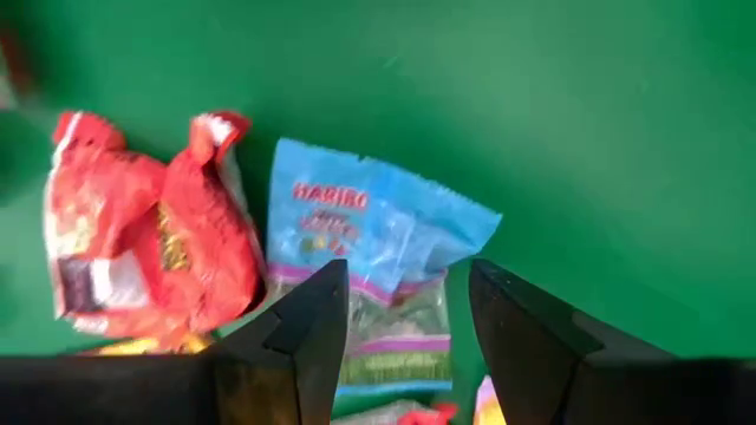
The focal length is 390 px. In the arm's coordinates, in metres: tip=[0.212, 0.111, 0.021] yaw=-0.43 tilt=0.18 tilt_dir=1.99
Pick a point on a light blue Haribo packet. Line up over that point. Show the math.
Light blue Haribo packet: pixel (372, 255)
Spot straight below the gripper: (417, 255)
Gap right in the picture ≈ -0.014 m
Gap up in the picture ≈ -0.001 m
Picture right, in the arm's axes = (cos(yaw), sin(yaw)) = (cos(-0.43), sin(-0.43)) = (0.909, -0.417)
Picture up, in the arm's axes = (-sin(yaw), cos(yaw)) = (0.417, 0.909)
Move = gap right × picture right + gap up × picture up = -0.014 × (0.909, -0.417) + (-0.001) × (0.417, 0.909) = (-0.013, 0.005) m
New position = tip + move = (0.212, 0.111) + (-0.013, 0.005) = (0.199, 0.116) m
Distance to move = √((-0.013)² + 0.005²) = 0.014 m
Lined up already (within 0.02 m)? 0.014 < 0.02, so yes
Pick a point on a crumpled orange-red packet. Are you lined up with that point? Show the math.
Crumpled orange-red packet: pixel (148, 236)
Spot straight below the gripper: (417, 255)
Gap right in the picture ≈ -0.090 m
Gap up in the picture ≈ 0.005 m
Picture right, in the arm's axes = (cos(yaw), sin(yaw)) = (cos(-0.43), sin(-0.43)) = (0.909, -0.417)
Picture up, in the arm's axes = (-sin(yaw), cos(yaw)) = (0.417, 0.909)
Move = gap right × picture right + gap up × picture up = -0.090 × (0.909, -0.417) + 0.005 × (0.417, 0.909) = (-0.080, 0.042) m
New position = tip + move = (0.212, 0.111) + (-0.080, 0.042) = (0.132, 0.153) m
Distance to move = √((-0.080)² + 0.042²) = 0.090 m
Lined up (within 0.02 m)? 0.090 ≥ 0.02, so no
